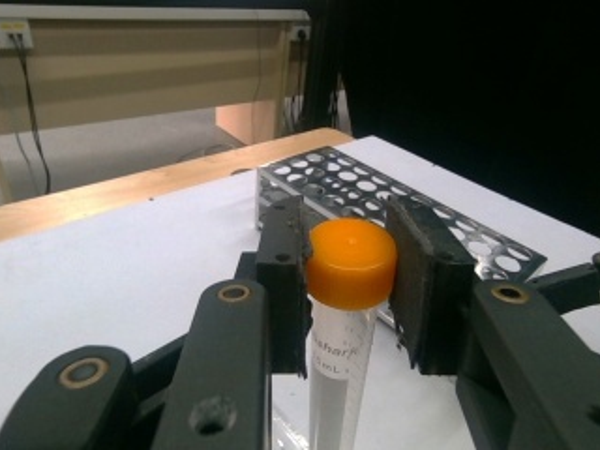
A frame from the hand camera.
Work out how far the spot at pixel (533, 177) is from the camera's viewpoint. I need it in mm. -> 1096 mm.
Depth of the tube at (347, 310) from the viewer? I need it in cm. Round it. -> 10 cm.
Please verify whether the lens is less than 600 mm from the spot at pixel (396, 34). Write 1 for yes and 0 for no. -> 0
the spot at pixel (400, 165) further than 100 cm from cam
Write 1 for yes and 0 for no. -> 0
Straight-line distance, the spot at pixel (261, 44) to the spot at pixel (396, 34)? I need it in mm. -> 636 mm.
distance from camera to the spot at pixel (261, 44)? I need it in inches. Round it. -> 68 in.
